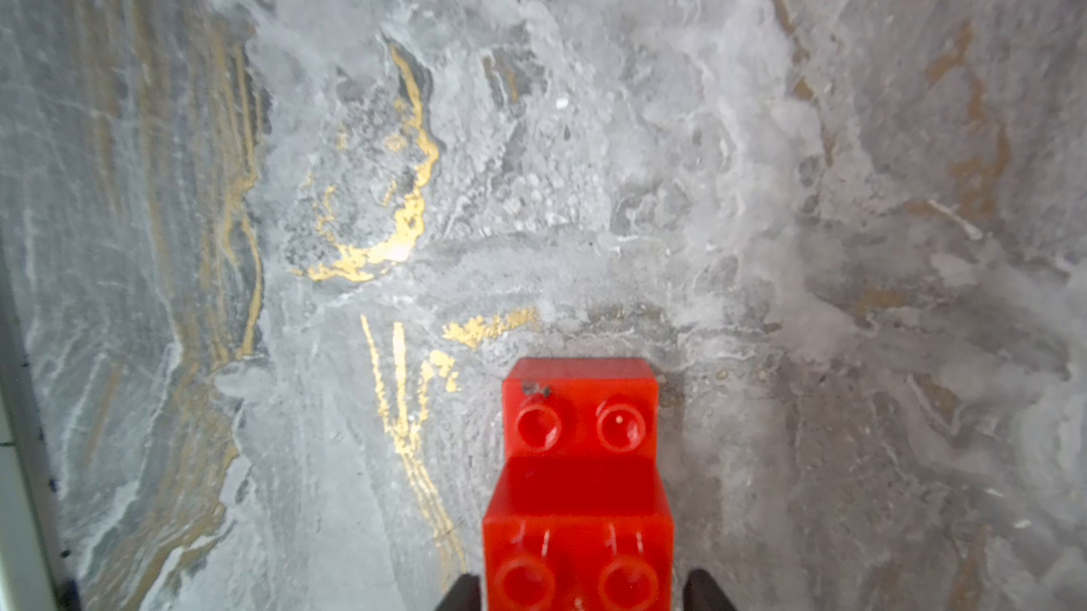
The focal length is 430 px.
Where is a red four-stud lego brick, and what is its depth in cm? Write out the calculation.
Position in the image: (579, 530)
Opposite edges: (483, 531), (673, 531)
Apparent size = 673 - 483 = 190 px
Physical size ≈ 3.2 cm
Depth = focal length · physical size / apparent size = 430 · 3.2 / 190 = 7.2 cm
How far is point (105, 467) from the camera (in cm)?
11.1
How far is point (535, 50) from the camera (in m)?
0.090
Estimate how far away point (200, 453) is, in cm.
11.0
